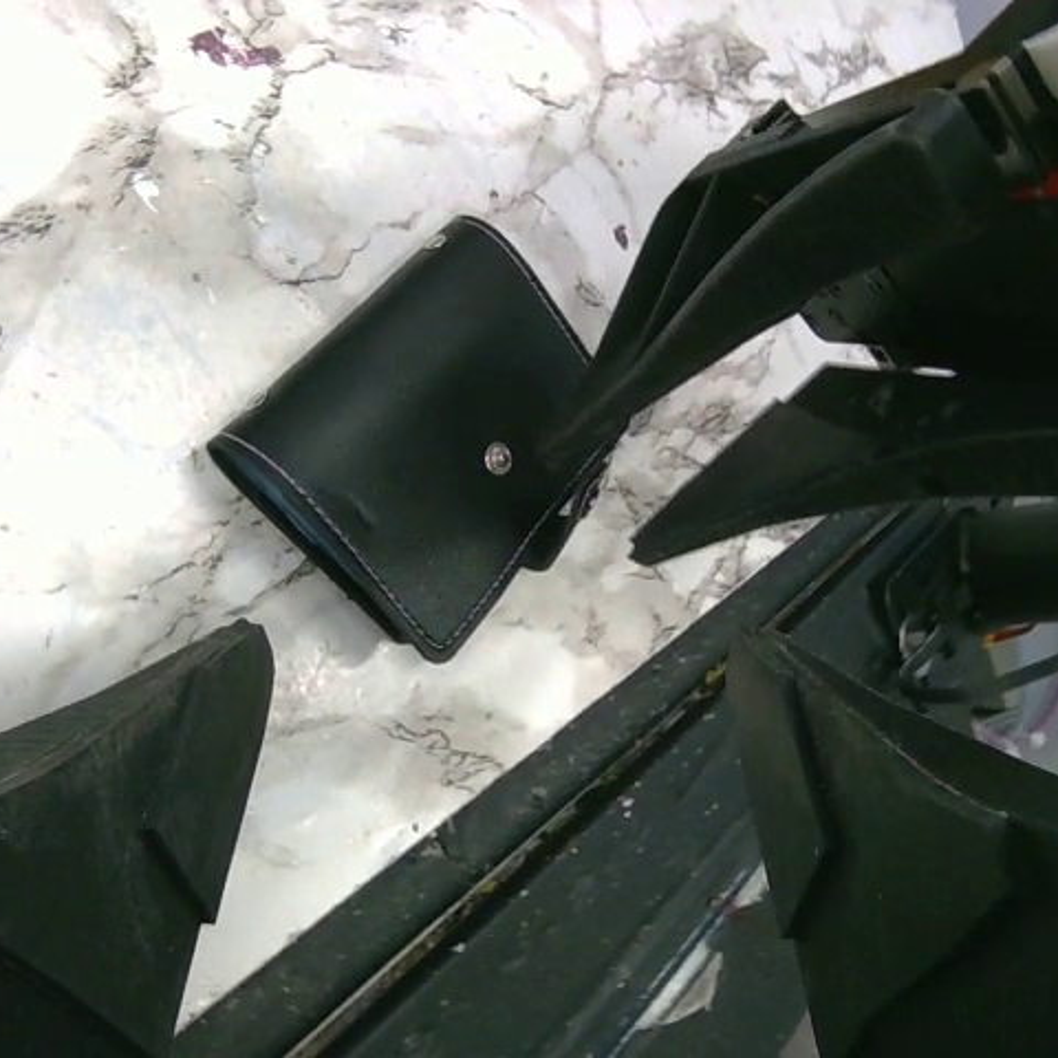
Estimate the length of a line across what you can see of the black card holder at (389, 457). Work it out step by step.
Physical size ~ 8.6 cm
Edge pixels: (337, 327), (552, 561)
Apparent size = sqrt((552 - 337)**2 + (561 - 327)**2) = 318 px
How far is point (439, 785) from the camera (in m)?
0.235
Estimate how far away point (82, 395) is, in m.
0.187
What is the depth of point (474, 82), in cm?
27.8
